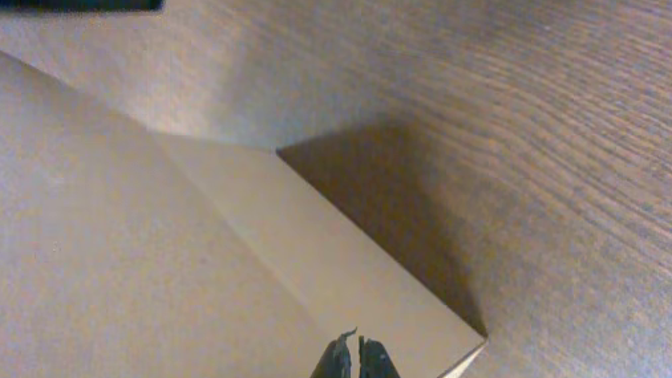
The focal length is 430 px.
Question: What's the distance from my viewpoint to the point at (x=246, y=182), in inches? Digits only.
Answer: 9.8

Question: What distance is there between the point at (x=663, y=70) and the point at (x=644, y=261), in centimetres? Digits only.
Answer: 8.4

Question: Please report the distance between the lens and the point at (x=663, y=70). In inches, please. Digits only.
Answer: 7.1

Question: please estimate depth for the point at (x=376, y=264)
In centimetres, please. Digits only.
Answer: 23.5

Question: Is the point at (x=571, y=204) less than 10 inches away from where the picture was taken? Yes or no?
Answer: Yes

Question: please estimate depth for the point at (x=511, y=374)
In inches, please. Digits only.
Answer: 8.3

